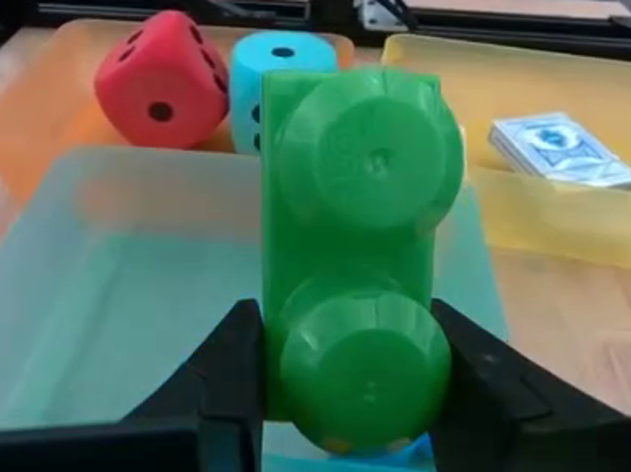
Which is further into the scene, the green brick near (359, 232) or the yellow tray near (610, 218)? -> yellow tray
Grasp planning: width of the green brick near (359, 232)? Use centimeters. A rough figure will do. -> 3
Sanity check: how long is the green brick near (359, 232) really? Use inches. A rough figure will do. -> 2
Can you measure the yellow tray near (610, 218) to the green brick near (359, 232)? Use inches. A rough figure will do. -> 12
